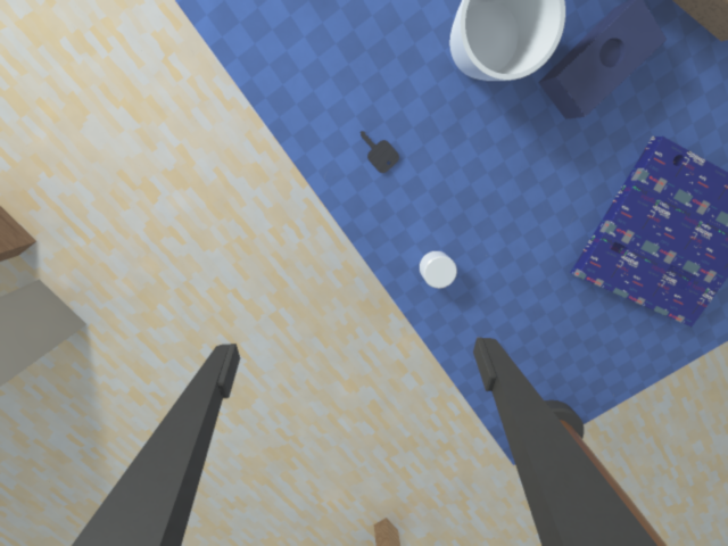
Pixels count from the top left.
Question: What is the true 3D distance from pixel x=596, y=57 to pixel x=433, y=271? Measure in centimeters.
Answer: 25.1 cm

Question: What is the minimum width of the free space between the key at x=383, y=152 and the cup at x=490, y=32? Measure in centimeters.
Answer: 9.6 cm

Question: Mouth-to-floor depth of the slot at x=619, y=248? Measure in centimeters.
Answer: 0.7 cm

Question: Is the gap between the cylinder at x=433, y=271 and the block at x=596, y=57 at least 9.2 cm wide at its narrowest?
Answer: yes

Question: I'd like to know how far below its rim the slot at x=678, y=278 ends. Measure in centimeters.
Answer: 0.4 cm

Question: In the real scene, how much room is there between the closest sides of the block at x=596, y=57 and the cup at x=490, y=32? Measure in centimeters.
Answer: 2.9 cm

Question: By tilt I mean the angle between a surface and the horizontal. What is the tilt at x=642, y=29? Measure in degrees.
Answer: 0°

